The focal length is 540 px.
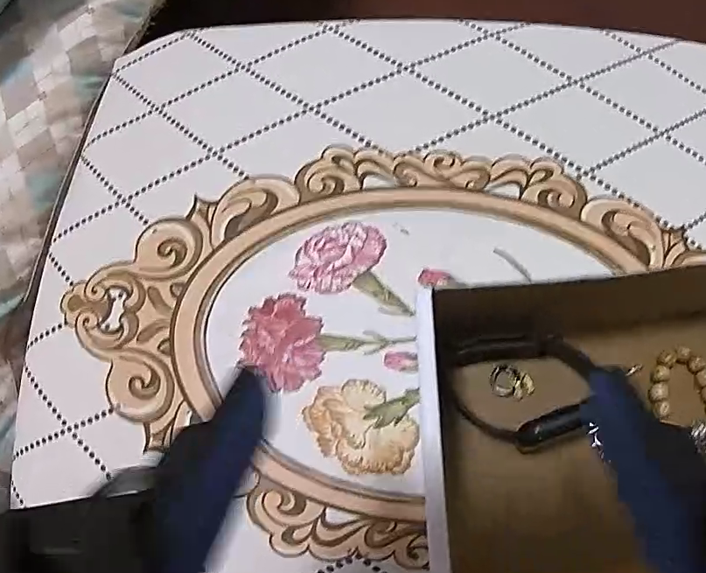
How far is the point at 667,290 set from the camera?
19.7 centimetres

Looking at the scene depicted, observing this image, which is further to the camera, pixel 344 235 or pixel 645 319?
pixel 344 235

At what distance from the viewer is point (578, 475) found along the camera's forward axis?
0.720ft

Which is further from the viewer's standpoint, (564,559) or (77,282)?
(77,282)

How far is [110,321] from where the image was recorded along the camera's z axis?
0.27 m

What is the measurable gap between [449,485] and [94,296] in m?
0.21

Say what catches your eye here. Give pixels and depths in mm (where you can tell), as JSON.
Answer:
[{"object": "table", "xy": [509, 90], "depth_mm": 295}, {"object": "black watch", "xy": [540, 426], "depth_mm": 198}, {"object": "small ring", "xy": [509, 381]}, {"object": "wooden bead bracelet", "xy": [680, 386]}]

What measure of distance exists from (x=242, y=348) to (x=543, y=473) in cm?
15.4

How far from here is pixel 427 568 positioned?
216 mm

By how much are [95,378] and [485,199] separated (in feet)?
0.76

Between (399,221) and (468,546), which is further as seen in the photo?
(399,221)

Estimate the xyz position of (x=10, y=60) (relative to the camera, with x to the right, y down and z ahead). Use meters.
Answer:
(-0.271, -0.161, 0.326)

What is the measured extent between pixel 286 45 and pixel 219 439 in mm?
295

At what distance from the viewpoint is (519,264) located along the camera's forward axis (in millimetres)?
259

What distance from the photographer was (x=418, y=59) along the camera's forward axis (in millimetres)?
309

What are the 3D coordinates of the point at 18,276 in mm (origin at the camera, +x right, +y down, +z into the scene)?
(-222, -1, 306)

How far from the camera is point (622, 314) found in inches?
8.62

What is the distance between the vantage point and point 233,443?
0.328ft
